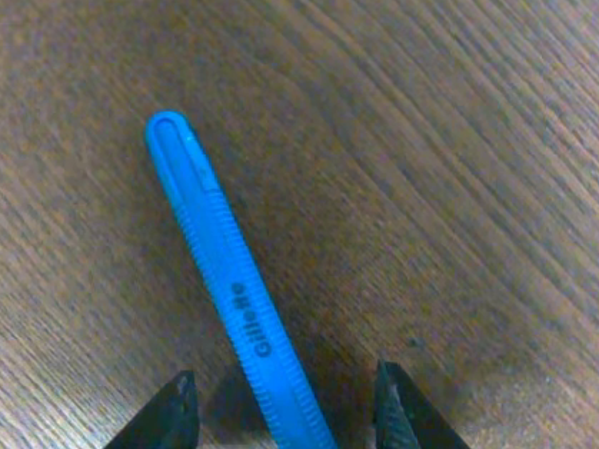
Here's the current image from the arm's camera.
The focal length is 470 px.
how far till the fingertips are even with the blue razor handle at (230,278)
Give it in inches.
0.3 inches
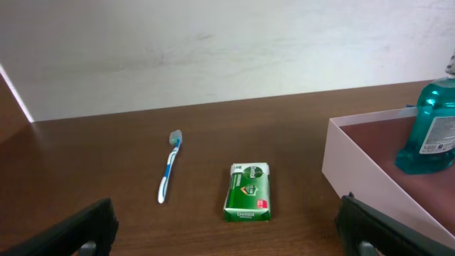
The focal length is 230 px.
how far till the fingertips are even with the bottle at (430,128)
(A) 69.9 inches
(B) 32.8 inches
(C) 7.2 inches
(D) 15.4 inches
(C)
